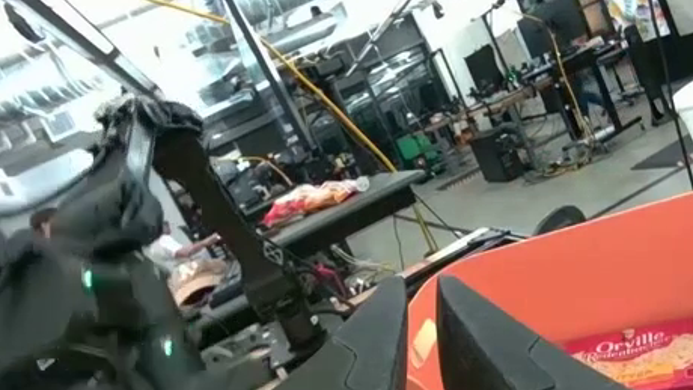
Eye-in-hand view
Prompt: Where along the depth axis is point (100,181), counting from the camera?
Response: roughly 0.411 m

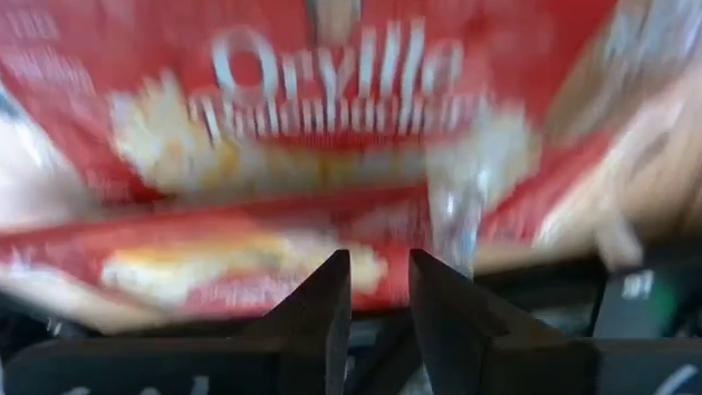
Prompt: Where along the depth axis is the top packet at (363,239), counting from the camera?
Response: roughly 0.117 m

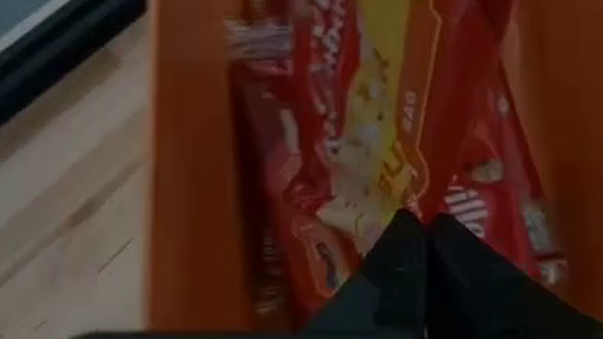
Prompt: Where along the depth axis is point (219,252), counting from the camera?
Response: roughly 0.213 m

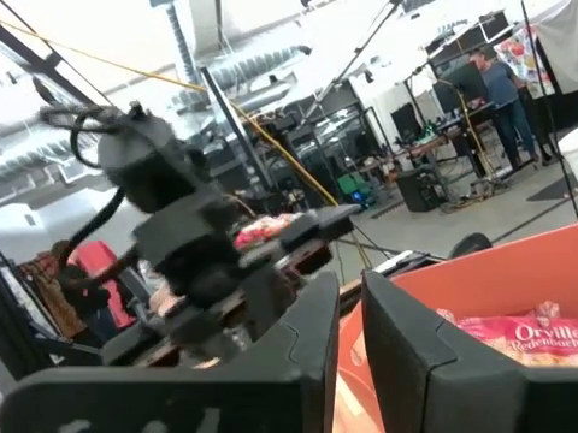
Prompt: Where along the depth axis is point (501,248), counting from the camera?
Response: roughly 0.398 m

